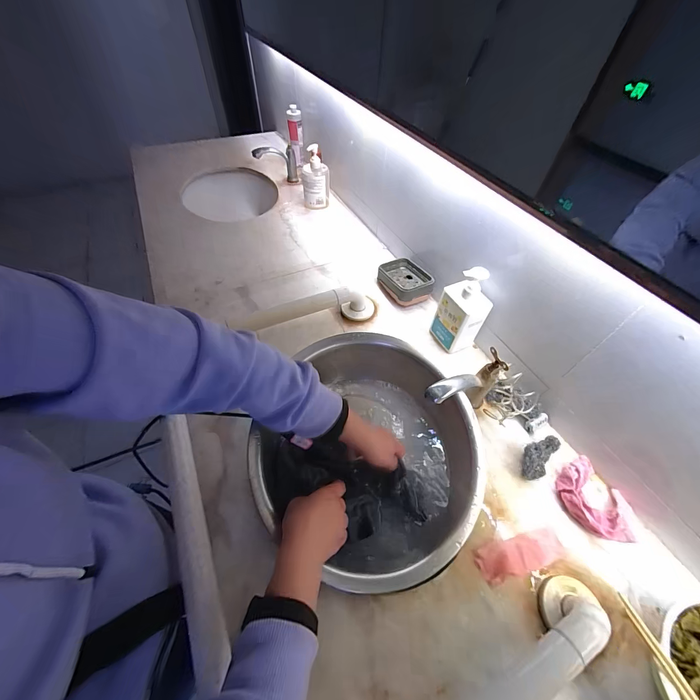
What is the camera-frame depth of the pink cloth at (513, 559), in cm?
41.9
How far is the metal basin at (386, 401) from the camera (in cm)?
47.2
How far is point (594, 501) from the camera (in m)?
0.44
